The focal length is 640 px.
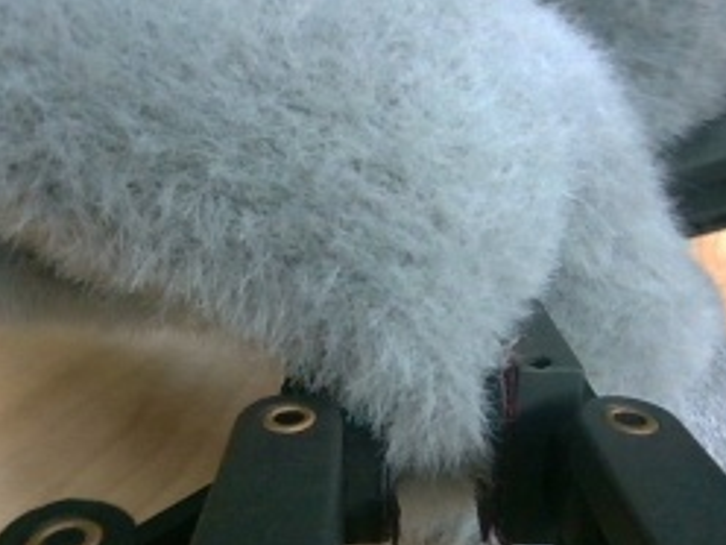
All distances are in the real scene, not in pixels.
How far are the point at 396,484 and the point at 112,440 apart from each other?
12.0 cm

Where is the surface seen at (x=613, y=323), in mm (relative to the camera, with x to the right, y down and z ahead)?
(40, 8, 100)

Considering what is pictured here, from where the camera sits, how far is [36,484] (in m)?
0.163

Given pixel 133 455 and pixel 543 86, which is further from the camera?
pixel 133 455

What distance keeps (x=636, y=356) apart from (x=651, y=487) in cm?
4.6

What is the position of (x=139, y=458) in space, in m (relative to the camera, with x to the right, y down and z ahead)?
(-0.063, 0.052, 0.176)

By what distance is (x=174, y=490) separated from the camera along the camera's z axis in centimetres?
17.4

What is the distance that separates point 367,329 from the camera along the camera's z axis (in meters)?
0.082

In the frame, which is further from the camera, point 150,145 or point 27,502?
point 27,502

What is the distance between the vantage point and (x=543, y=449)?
81 mm

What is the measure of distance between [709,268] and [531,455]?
27.6cm

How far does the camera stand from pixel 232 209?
0.081 m

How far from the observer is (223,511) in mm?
59

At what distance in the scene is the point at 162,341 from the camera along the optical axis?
0.195m

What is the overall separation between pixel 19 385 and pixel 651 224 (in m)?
0.164

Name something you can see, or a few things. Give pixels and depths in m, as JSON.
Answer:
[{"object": "grey mitten", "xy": [223, 168], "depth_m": 0.081}]

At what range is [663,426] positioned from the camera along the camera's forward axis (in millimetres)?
72

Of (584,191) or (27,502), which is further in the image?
(27,502)
